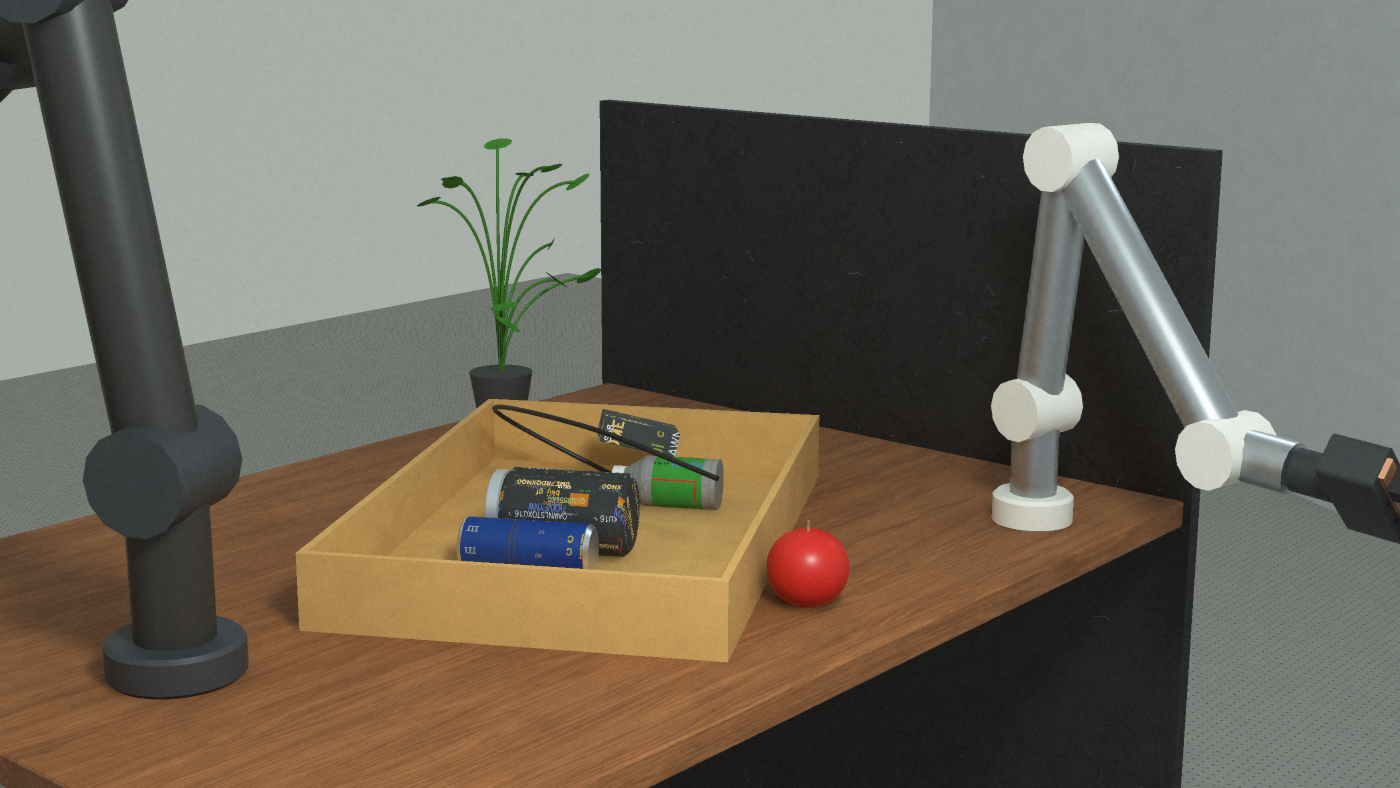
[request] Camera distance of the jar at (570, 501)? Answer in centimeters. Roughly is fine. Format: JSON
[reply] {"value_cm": 196}
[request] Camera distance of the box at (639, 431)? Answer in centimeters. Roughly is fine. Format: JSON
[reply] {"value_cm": 217}
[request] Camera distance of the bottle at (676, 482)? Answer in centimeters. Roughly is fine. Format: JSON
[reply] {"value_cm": 214}
